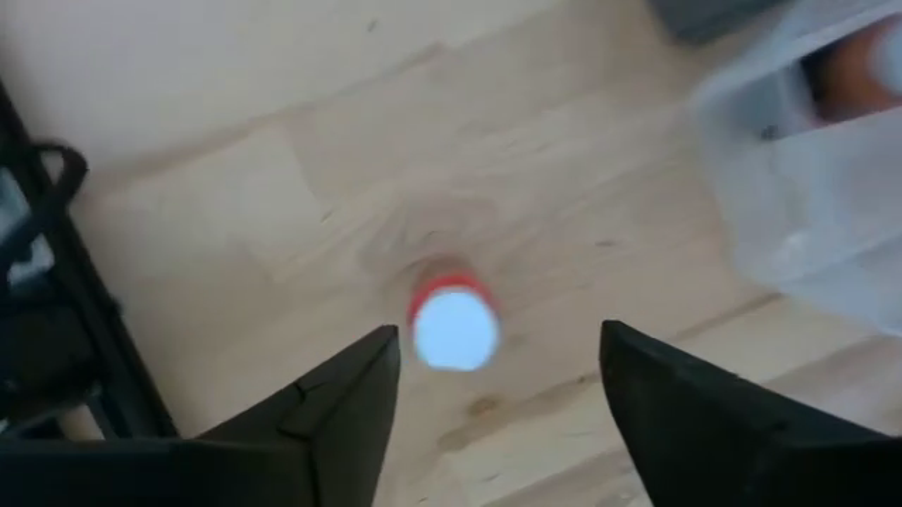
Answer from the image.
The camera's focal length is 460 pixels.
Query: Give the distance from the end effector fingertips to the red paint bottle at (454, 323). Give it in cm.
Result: 5
